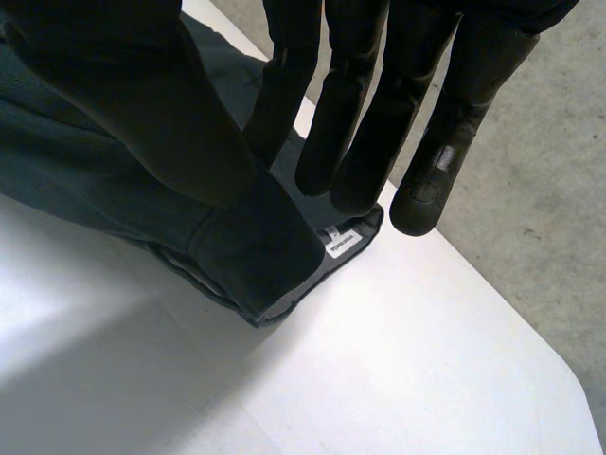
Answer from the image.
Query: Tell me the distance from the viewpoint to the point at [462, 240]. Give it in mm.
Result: 658
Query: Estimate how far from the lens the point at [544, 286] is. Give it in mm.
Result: 615
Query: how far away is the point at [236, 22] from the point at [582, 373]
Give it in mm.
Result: 903
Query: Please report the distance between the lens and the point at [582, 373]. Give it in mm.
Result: 619
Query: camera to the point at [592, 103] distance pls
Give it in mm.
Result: 527
